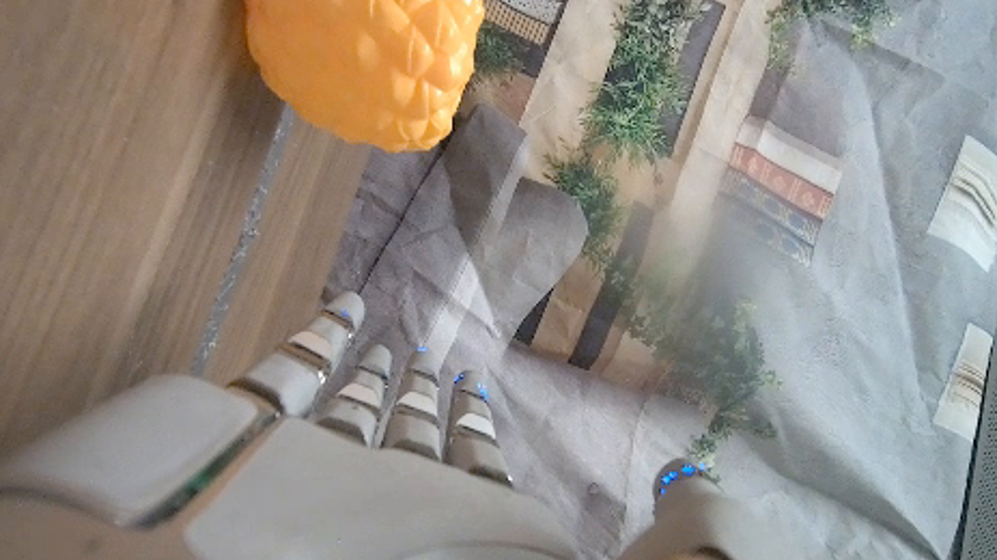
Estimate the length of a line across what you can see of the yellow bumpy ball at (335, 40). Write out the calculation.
Physical span ≈ 9.0 cm
Edge pixels: (246, 40), (474, 40)
Span in pixels = 474 - 246 = 228 px
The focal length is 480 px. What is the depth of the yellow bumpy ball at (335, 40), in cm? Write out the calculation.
Depth = focal length * physical span / span in pixels = 480 * 9.0 / 228 = 18.9 cm
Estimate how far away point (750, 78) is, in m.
0.592
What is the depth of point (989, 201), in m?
0.607
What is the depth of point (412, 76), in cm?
18.5
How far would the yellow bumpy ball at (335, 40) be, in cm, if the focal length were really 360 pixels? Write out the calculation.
Depth = focal length * physical span / span in pixels = 360 * 9.0 / 228 = 14.2 cm
